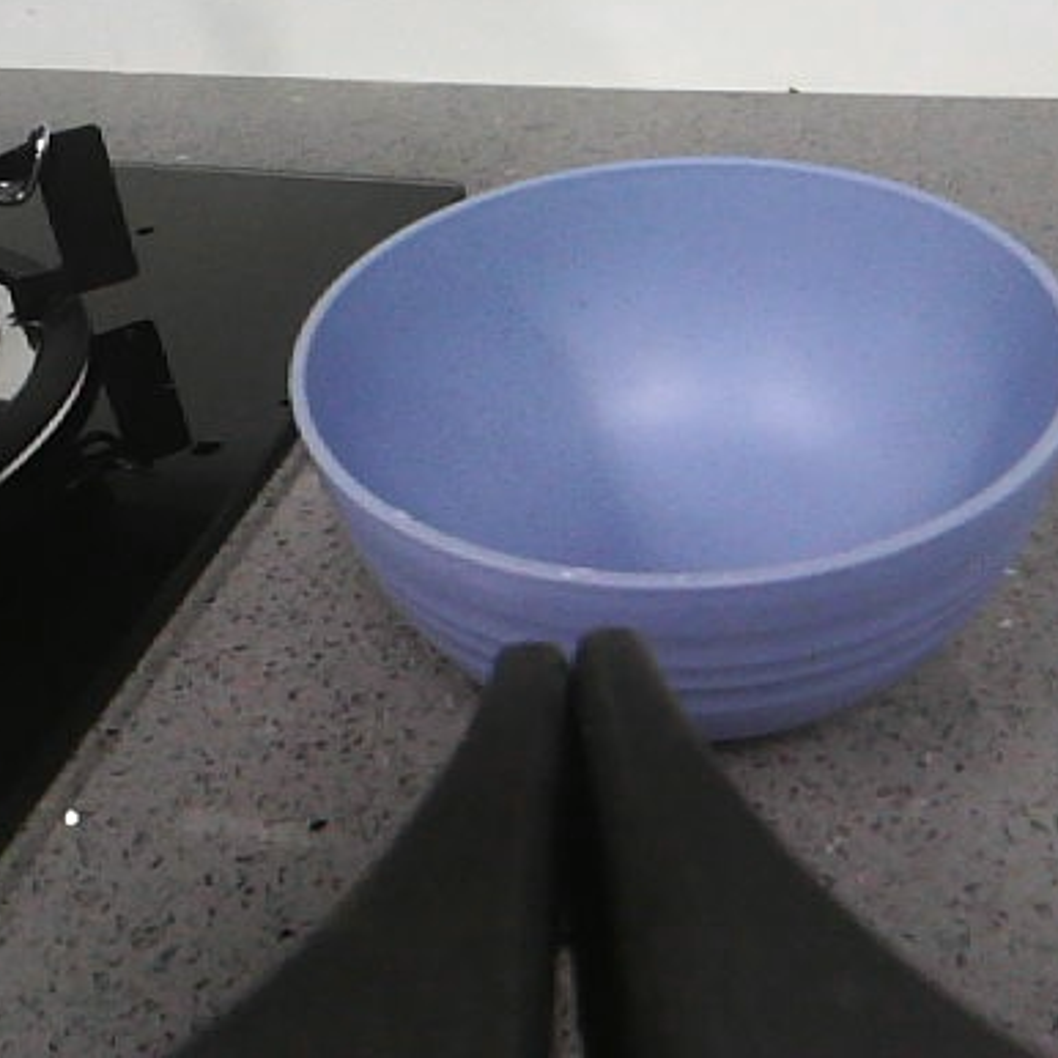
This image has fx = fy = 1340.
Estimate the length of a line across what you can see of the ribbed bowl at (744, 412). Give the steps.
Actual size ≈ 13.8 cm
Edge pixels: (306, 332), (1033, 518)
Size in pixels = √((1033 - 306)² + (518 - 332)²) = 750 px
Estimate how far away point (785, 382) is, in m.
0.325
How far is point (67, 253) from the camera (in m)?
0.390
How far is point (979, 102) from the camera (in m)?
0.506
